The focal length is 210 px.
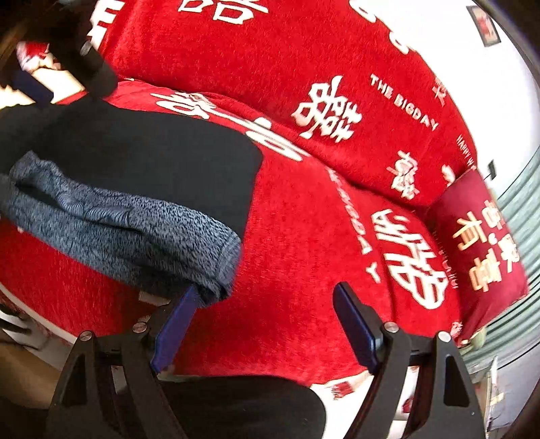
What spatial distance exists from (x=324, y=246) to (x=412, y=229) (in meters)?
0.440

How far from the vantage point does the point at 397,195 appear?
1.903ft

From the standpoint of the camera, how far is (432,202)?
0.632 m

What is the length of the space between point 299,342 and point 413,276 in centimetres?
35.9

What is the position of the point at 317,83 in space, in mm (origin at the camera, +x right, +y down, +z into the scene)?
(131, -380, 424)

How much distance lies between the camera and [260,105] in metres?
0.445

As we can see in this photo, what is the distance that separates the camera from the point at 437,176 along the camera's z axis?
57.9cm

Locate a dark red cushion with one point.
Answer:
(483, 250)

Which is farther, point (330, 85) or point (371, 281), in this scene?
point (330, 85)

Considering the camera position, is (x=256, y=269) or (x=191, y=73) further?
(x=191, y=73)

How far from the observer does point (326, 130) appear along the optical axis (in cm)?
49.1

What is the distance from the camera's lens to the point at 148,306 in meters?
0.143

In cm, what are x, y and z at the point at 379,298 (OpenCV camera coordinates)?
(18.7, 11.2, 29.6)

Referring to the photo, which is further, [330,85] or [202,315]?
[330,85]

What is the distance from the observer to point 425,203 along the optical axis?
631 millimetres

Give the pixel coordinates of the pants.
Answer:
(152, 162)

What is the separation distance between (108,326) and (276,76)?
0.565 m

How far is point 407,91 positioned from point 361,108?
0.670 ft

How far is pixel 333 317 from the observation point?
23.3 cm
